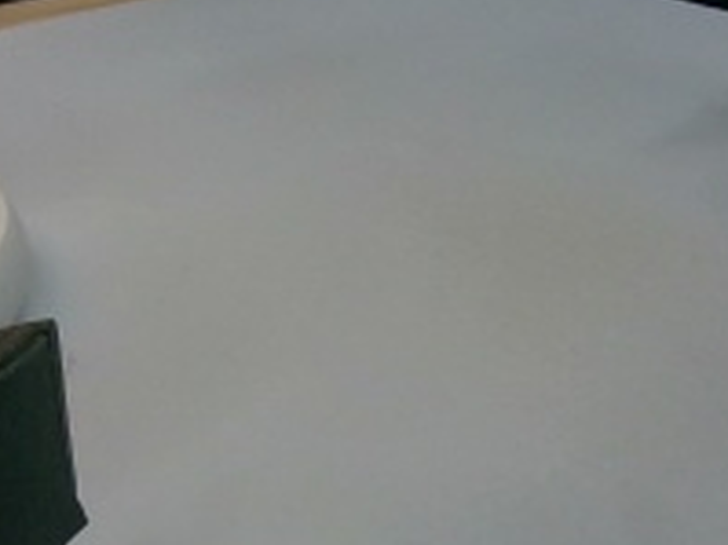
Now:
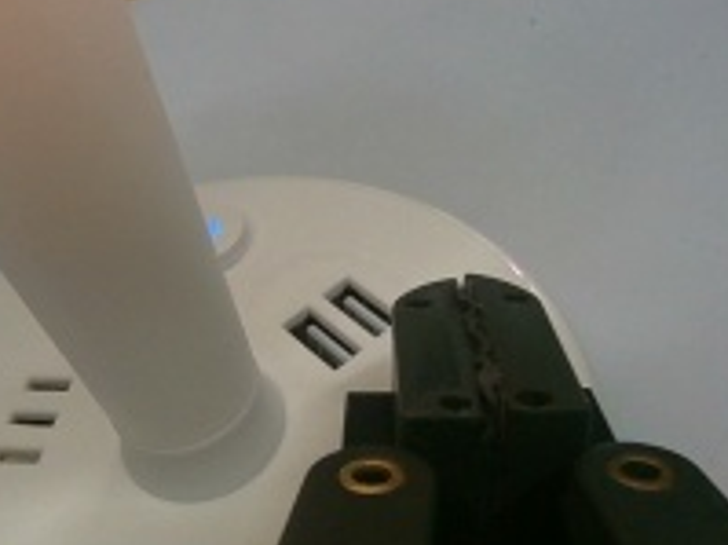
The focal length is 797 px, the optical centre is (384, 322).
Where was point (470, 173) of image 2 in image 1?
out of view
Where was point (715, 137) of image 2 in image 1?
[152, 153]
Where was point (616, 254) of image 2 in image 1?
[77, 203]
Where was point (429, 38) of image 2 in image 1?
out of view
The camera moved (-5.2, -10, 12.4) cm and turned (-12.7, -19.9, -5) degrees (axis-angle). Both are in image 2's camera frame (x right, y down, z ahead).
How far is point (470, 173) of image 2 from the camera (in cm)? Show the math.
In image 1: out of view, so can't triangulate
Depth by eye ~ 19.1 cm
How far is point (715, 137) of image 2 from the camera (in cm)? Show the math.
In image 1: (152, 153)
Lens distortion: small
Corrected for the turn = (152, 153) rotated by (12.7, 19.9, 5) degrees = (453, -44)
Disparity in x = 453 - 715 = -262 px
Pixels from centre = 453 - 384 = 69 px
Depth = (focal length * move right - pixels from centre * move ahead) / disparity = (797 * (-5.2) - 69 * 12.4) / (-262) = (-4144.4 - 855.6) / (-262) = -5000 / (-262) = 19.1 cm
